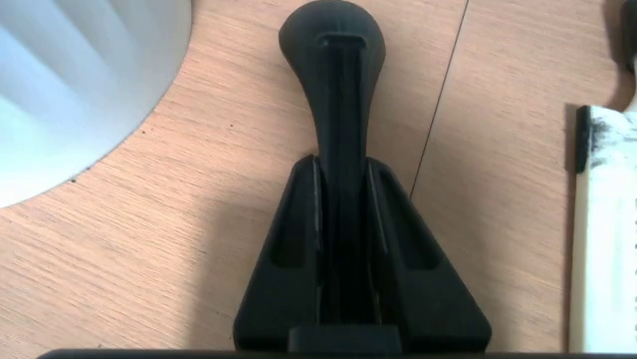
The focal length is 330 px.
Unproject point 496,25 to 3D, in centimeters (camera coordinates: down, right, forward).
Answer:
(-7.9, 9.3, 16.9)

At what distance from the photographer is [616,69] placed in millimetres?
159

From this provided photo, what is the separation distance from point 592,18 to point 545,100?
0.197ft

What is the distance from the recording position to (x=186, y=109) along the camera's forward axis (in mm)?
160

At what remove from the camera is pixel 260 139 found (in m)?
0.15

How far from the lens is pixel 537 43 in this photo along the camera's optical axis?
0.17 m

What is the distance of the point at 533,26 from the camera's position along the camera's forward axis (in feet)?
0.55

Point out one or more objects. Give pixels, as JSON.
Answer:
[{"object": "black handle", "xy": [331, 60]}]

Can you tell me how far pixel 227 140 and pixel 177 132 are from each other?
0.03 metres

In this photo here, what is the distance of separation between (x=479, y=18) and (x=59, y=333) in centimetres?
24.7

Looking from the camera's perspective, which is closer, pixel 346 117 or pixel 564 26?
pixel 346 117

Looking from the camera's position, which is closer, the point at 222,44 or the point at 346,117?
the point at 346,117

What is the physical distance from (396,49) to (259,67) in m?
0.07

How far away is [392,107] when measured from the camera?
15.5 cm

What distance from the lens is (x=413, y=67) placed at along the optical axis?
0.16m

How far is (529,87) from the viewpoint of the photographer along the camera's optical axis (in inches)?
6.08

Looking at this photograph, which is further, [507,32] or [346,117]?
[507,32]

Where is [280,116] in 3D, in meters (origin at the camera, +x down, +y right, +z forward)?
(-0.029, -0.017, 0.156)
